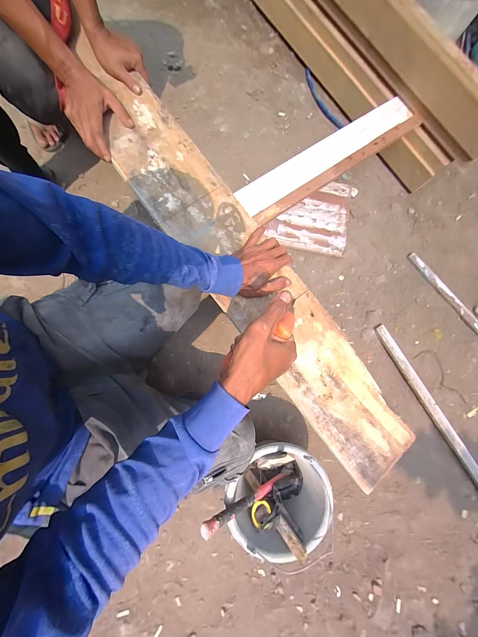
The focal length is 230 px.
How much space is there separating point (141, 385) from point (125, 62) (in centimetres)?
68.8

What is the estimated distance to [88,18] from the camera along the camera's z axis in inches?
17.30

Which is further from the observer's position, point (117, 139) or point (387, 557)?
point (387, 557)

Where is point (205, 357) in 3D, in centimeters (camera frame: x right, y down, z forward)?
(-10.9, 12.5, 73.9)

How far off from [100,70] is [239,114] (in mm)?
486

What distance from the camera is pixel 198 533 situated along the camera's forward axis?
2.183ft

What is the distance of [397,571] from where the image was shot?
2.136 ft

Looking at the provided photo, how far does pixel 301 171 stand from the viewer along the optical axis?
698 millimetres

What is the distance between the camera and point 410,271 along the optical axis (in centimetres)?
78.7

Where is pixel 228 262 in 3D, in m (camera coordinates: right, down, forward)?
(-0.019, -0.106, 0.433)

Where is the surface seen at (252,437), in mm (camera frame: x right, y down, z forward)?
(29, 266, 511)

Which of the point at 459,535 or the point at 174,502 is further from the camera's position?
the point at 459,535

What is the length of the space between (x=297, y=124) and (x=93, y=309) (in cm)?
92.6

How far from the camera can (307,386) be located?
1.514 ft

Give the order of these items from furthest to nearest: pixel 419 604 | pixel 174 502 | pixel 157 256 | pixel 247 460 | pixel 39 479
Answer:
pixel 419 604, pixel 247 460, pixel 39 479, pixel 157 256, pixel 174 502

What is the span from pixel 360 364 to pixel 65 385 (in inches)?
21.41

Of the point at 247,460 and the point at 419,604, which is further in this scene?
the point at 419,604

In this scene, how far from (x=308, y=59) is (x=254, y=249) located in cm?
100.5

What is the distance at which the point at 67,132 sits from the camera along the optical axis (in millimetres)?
740

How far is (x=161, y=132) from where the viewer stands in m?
0.496

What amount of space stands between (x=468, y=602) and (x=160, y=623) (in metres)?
0.862

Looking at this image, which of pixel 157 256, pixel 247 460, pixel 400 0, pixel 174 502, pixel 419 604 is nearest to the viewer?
pixel 174 502

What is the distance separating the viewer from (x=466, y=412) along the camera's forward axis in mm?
731
